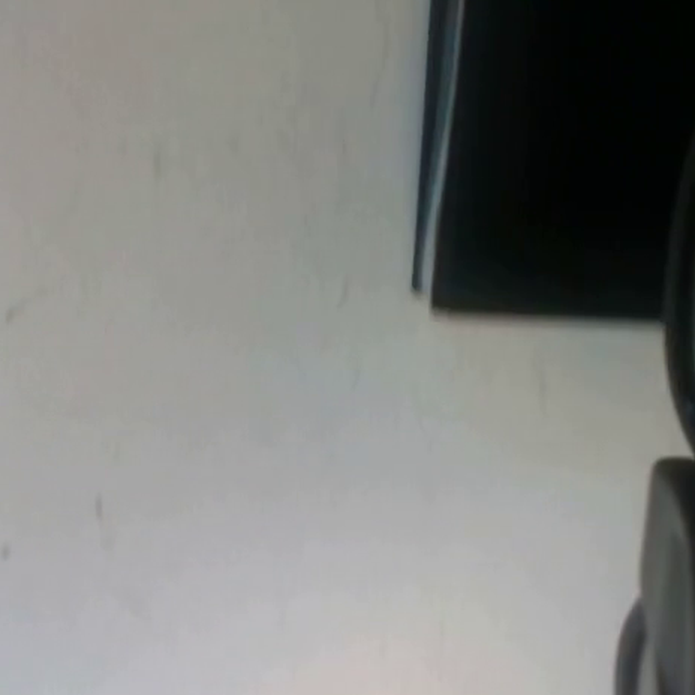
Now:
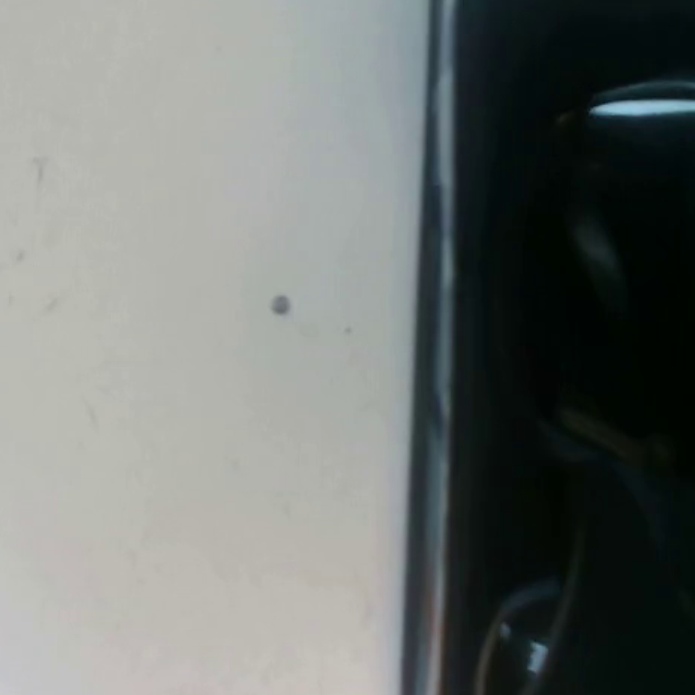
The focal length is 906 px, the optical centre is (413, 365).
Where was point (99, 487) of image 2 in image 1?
out of view
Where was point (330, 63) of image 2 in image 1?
out of view
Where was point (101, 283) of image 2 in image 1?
out of view
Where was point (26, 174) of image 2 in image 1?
out of view
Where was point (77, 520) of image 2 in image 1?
out of view
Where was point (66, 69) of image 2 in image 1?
out of view
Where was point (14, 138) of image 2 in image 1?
out of view
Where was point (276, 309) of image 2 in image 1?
out of view
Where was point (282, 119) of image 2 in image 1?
out of view
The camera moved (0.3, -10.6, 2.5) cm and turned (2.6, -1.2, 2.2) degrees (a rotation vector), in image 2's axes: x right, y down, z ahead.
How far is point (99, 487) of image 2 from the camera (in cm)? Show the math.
In image 1: out of view, so can't triangulate
Depth by eye ≈ 17.2 cm
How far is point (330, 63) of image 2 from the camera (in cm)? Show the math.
In image 1: out of view, so can't triangulate
Depth by eye ≈ 15.9 cm
